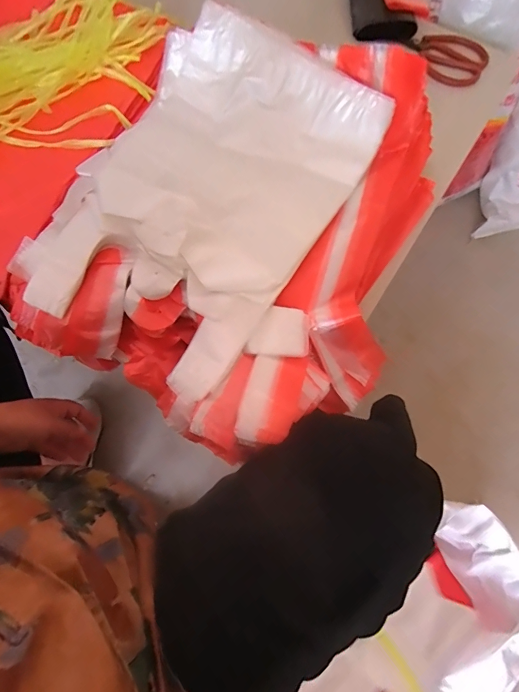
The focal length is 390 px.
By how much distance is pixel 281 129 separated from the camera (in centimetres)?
47.3

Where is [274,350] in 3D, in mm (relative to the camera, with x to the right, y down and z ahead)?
(15, 4, 413)

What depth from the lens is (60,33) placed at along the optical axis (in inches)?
24.38

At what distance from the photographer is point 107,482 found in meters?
0.49

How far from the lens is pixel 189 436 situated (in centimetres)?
44.1

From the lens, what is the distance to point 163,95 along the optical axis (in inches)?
19.81

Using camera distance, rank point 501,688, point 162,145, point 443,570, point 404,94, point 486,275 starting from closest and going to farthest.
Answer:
1. point 404,94
2. point 162,145
3. point 501,688
4. point 443,570
5. point 486,275

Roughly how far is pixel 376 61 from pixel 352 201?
145mm

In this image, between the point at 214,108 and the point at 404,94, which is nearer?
the point at 404,94

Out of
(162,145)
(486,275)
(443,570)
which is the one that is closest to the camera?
(162,145)

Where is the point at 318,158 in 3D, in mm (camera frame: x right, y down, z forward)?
(71, -228, 472)

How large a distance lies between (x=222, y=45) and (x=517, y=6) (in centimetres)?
60.6

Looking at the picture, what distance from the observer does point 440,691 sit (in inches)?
21.41

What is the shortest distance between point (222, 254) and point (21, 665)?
36.9 centimetres

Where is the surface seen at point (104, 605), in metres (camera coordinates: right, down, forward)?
(-0.120, 0.201, 0.300)

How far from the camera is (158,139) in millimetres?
474

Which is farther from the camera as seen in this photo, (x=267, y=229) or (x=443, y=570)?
(x=443, y=570)

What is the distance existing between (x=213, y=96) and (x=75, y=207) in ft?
0.73

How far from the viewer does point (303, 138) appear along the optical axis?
470 millimetres

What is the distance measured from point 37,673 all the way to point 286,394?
0.27 metres

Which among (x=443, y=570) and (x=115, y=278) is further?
(x=443, y=570)

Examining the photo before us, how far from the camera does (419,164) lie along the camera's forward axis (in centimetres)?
51.2

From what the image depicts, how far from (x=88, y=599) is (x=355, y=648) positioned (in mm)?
352
